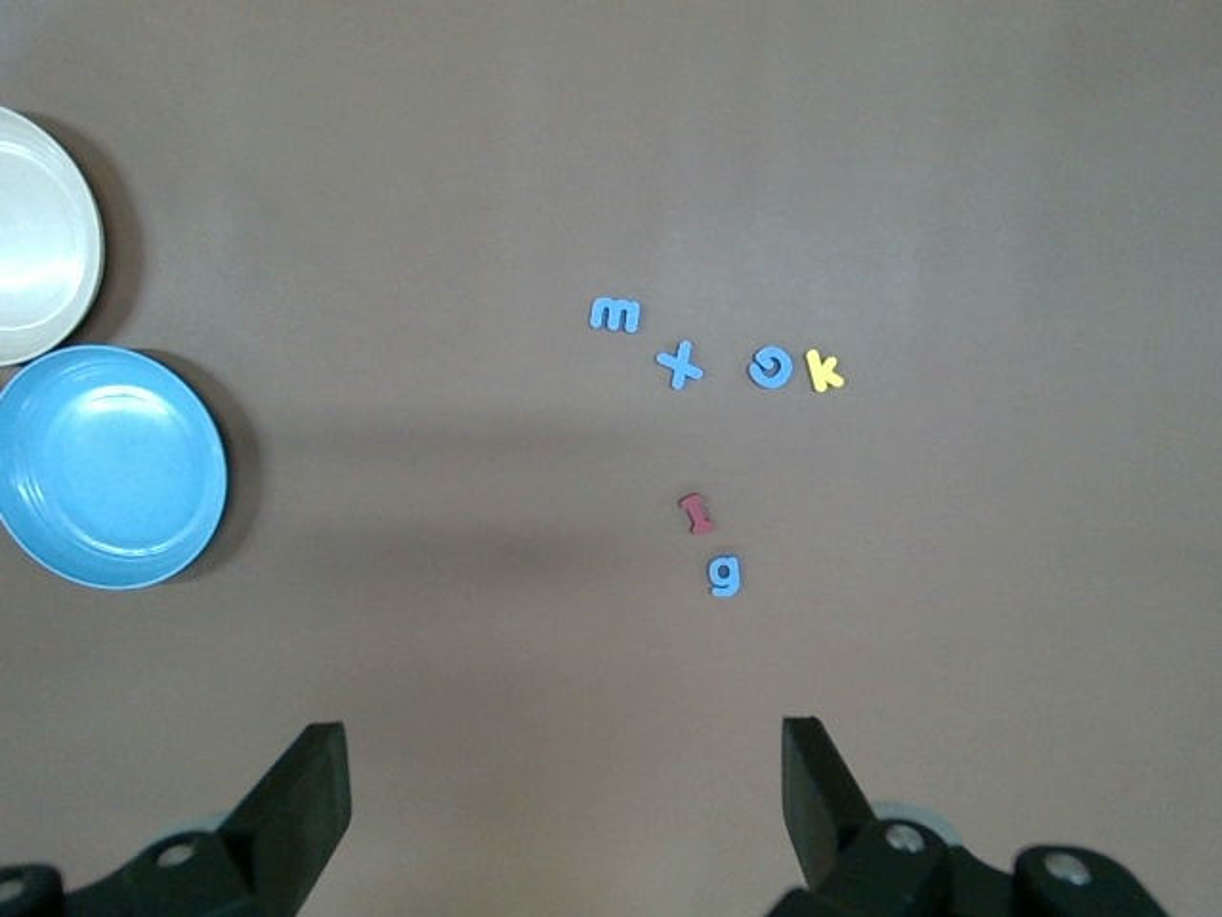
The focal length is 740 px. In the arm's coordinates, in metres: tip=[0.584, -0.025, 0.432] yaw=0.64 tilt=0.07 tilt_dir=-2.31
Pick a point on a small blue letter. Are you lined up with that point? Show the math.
Small blue letter: at (722, 568)
Spot straight below the gripper: (631, 466)
Gap right in the picture ≈ 0.072 m
Gap up in the picture ≈ -0.085 m
Picture right, in the arm's axes = (cos(yaw), sin(yaw)) = (cos(0.64), sin(0.64)) = (0.802, 0.597)
Picture up, in the arm's axes = (-sin(yaw), cos(yaw)) = (-0.597, 0.802)
Move = gap right * picture right + gap up * picture up = 0.072 * (0.802, 0.597) + (-0.085) * (-0.597, 0.802) = (0.108, -0.025) m
Target = tip + move = (0.584, -0.025) + (0.108, -0.025) = (0.692, -0.050) m
Distance to move = sqrt(0.108^2 + (-0.025)^2) = 0.111 m
Lined up (within 0.02 m)? 0.111 >= 0.02, so no
